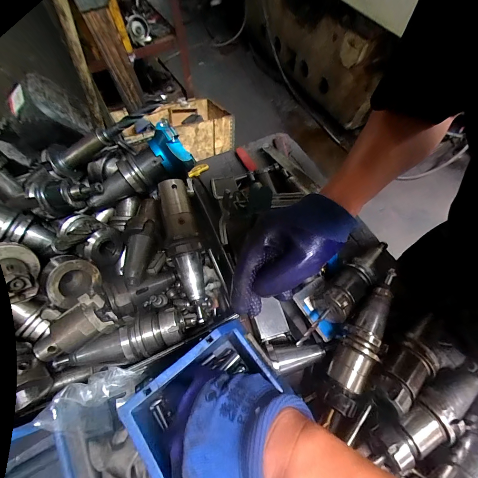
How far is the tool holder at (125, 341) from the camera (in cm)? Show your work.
Edge pixels: (55, 367), (174, 308)
Actual size ≈ 17.2 cm
Size in the image = √((174 − 55)² + (367 − 308)²) = 133 px
Focal length ≈ 260 px
Distance = focal length × actual size ÷ size in the image = 260 × 17.2 ÷ 133 = 33.6 cm
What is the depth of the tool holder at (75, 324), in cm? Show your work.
Edge pixels: (35, 358), (112, 312)
Actual size ≈ 10.9 cm
Size in the image = √((112 − 35)² + (358 − 312)²) = 90 px
Distance = focal length × actual size ÷ size in the image = 260 × 10.9 ÷ 90 = 31.5 cm
